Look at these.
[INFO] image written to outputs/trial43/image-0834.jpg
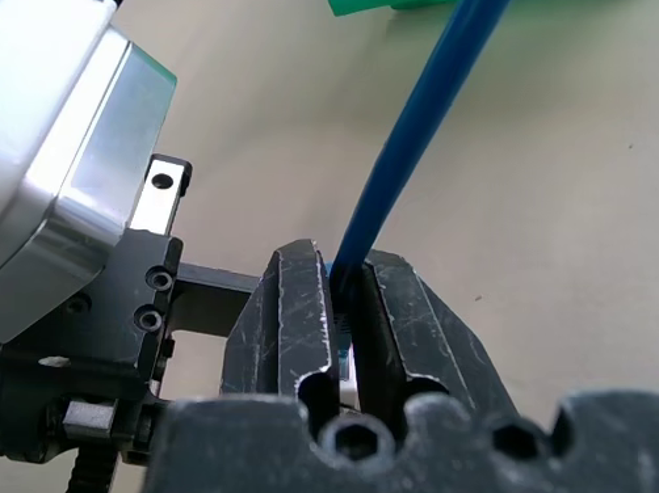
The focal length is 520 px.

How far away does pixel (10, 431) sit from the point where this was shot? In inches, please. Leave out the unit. 3.8
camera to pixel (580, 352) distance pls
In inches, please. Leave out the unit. 5.9
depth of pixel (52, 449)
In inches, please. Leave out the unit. 4.0
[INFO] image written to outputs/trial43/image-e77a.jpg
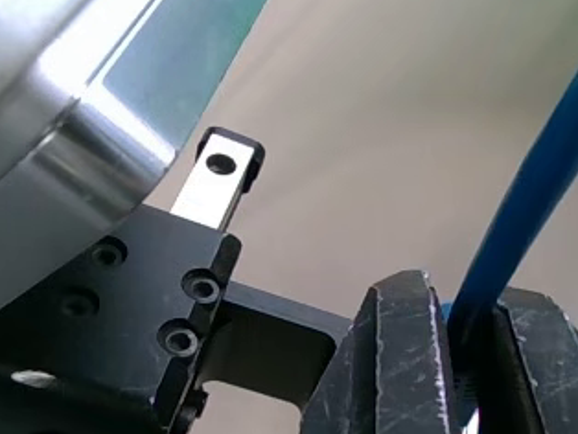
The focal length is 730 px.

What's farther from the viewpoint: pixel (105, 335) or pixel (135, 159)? pixel (105, 335)
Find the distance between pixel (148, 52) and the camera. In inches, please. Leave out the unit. 2.9
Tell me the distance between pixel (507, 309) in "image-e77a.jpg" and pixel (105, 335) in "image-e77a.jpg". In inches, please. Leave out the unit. 2.1
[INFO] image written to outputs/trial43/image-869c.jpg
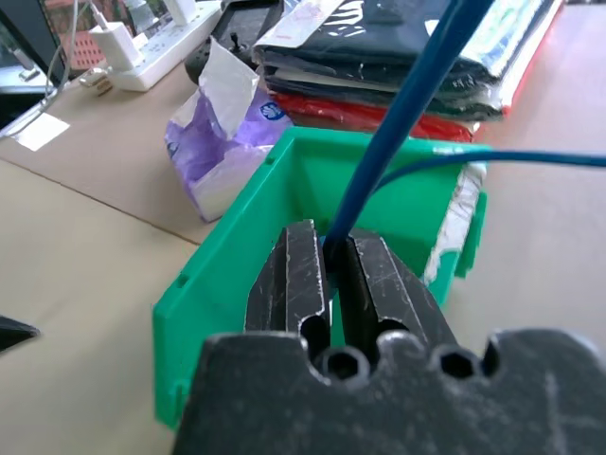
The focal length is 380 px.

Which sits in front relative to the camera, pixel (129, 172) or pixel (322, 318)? pixel (322, 318)
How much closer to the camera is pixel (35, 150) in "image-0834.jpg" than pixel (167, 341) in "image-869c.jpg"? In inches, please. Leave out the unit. 4.3
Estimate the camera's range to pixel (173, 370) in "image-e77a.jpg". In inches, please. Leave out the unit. 3.9
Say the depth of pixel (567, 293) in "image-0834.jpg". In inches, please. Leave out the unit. 6.2
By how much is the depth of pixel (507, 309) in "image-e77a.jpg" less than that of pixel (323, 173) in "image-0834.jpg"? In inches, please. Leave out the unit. 5.6
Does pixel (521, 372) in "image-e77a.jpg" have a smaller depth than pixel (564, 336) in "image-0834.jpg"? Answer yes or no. yes
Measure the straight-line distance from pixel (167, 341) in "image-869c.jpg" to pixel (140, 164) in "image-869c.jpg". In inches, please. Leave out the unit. 12.7
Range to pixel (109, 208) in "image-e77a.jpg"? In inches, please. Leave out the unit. 2.9
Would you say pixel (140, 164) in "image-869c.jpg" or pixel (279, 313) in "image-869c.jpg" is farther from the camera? pixel (140, 164) in "image-869c.jpg"
